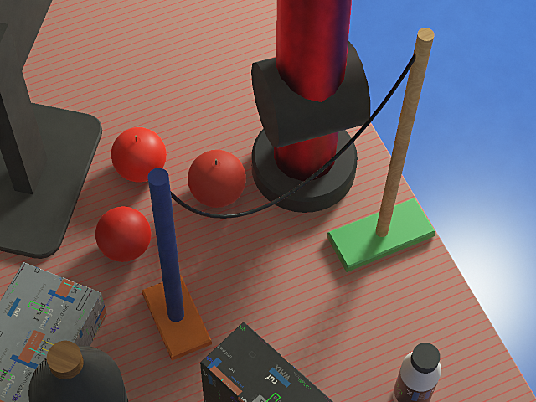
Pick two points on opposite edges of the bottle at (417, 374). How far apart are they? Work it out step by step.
True size ≈ 4.1 cm
Edge pixels: (401, 369), (437, 380)
Size in pixels = √((437 - 401)² + (380 - 369)²) = 38 px
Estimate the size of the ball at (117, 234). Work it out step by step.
True size ≈ 6.5 cm
Edge pixels: (95, 234), (150, 234)
Size in pixels = 150 - 95 = 55 px
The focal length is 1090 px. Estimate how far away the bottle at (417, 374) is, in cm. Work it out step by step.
Distance from the camera = focal length · true size / size in pixels = 1090 · 4.1 / 38 = 117.6 cm
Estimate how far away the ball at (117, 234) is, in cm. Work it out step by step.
Distance from the camera = focal length · true size / size in pixels = 1090 · 6.5 / 55 = 128.8 cm
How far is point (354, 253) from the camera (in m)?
1.340
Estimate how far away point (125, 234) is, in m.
1.293
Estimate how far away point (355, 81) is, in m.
1.234
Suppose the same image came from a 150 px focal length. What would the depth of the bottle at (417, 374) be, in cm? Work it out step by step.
Distance from the camera = focal length · true size / size in pixels = 150 · 4.1 / 38 = 16.2 cm
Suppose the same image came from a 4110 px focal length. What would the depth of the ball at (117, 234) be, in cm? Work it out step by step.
Distance from the camera = focal length · true size / size in pixels = 4110 · 6.5 / 55 = 485.7 cm
